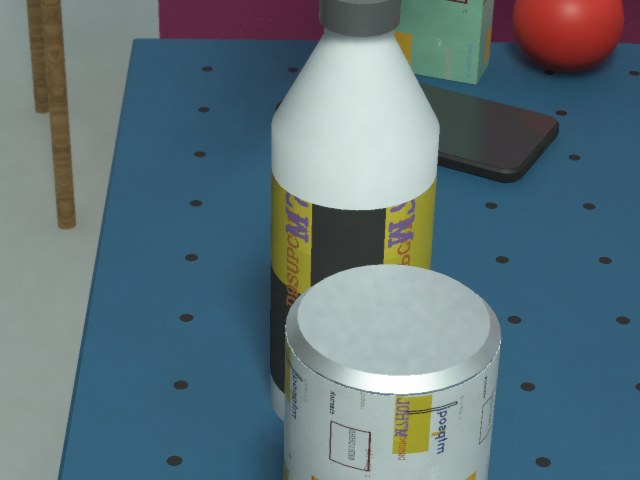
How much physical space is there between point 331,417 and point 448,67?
43.6 cm

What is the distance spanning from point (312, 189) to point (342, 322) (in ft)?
0.244

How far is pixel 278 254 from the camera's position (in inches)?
25.80

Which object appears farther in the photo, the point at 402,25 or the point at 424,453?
the point at 402,25

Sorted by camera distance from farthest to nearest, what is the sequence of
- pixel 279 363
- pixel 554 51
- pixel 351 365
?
pixel 554 51
pixel 279 363
pixel 351 365

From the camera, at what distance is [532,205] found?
2.774ft

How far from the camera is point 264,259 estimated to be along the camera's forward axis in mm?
798

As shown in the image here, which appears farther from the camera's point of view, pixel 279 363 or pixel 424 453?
pixel 279 363

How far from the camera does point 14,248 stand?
8.203ft

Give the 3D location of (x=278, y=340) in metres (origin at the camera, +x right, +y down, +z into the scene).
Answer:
(-0.017, 0.041, 0.677)

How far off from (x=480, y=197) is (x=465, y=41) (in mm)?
129

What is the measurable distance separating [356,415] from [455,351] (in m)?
0.039

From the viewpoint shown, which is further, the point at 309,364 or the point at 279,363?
the point at 279,363

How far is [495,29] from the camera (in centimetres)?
137.3

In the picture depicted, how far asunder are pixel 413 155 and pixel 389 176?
0.012 m

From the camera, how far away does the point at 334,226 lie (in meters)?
0.628

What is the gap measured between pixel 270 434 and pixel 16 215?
1.947 m

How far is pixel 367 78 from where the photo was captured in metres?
0.610

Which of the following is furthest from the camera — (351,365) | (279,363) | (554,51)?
(554,51)

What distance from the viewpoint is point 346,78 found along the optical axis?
2.003 feet

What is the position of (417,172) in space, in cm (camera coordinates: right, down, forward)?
(3.7, -2.5, 62.6)

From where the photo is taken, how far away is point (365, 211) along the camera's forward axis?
0.624 metres

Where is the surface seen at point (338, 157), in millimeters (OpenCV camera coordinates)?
(7, -30, 613)
